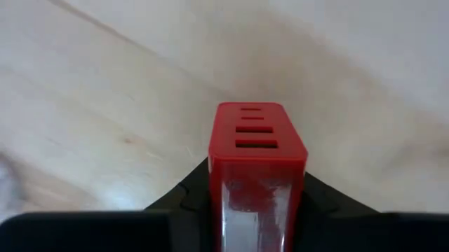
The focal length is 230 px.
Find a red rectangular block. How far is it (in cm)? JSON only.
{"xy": [256, 157], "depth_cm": 6.4}
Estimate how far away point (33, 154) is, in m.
0.131
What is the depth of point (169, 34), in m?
0.104
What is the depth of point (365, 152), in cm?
11.9
